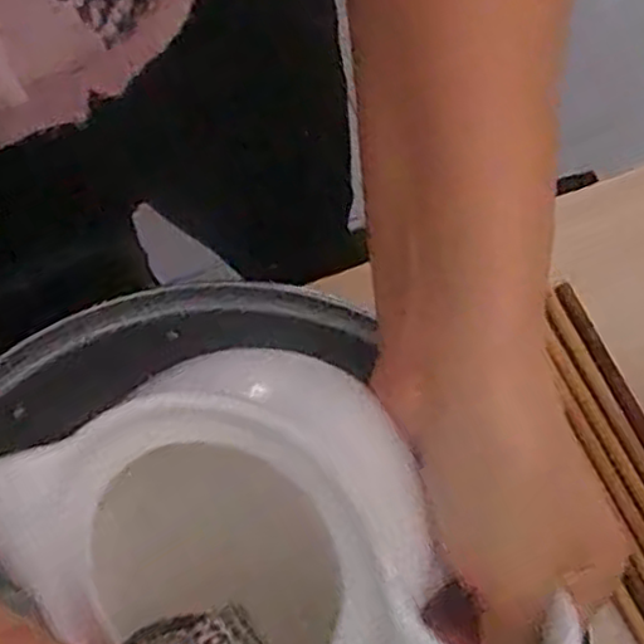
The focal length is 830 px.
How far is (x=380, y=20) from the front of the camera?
22.2 cm

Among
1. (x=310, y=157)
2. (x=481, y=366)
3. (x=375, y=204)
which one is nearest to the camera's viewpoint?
(x=481, y=366)

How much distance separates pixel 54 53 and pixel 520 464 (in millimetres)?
163

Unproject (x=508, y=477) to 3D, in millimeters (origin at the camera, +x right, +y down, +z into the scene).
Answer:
(47, 39, 208)

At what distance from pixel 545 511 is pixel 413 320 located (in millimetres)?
59

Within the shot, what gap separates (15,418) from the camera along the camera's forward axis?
1.166ft

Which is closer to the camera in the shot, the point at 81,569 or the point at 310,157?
the point at 81,569

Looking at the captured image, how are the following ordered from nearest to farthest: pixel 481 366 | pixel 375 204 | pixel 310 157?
pixel 481 366
pixel 375 204
pixel 310 157

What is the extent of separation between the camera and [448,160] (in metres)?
0.212

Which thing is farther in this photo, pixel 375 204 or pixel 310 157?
pixel 310 157

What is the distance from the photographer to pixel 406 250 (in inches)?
8.61

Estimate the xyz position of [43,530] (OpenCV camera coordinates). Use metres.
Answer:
(-0.071, 0.053, 0.217)

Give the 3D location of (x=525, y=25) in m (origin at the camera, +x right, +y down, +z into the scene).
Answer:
(0.054, -0.078, 0.214)

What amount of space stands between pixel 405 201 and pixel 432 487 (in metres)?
0.076

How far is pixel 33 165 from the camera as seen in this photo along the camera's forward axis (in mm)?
498

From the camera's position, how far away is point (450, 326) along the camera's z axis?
0.690 feet

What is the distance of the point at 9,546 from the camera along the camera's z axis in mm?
217

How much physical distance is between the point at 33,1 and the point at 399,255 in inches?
4.34

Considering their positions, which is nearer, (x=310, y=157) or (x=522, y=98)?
(x=522, y=98)

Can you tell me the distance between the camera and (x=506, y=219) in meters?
0.209

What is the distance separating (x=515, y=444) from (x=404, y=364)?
0.036m

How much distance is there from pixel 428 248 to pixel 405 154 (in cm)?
2.6

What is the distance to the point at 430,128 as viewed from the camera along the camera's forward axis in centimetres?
21.3
